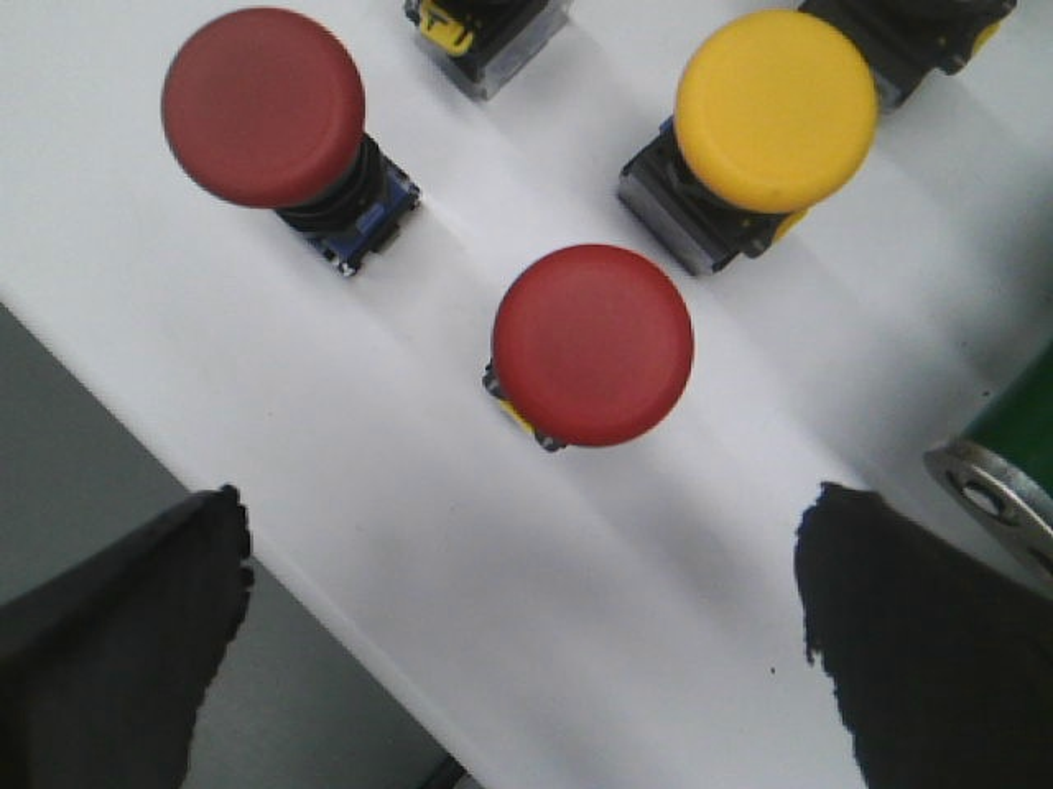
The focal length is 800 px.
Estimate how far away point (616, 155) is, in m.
0.23
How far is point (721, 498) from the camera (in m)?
0.22
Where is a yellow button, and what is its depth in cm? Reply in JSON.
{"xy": [777, 97], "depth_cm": 15.3}
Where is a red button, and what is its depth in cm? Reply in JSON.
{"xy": [594, 341], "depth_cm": 15.0}
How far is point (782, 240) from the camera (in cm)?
22.7
